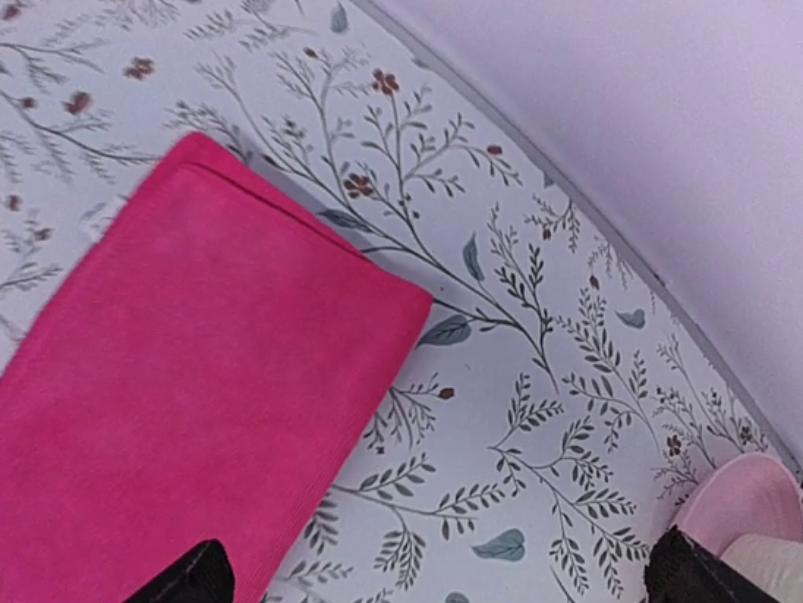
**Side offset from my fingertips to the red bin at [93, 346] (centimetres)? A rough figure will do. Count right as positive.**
red bin not found

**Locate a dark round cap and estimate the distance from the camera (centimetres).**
no dark round cap visible

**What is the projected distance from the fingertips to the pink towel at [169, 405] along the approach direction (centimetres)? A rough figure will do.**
10

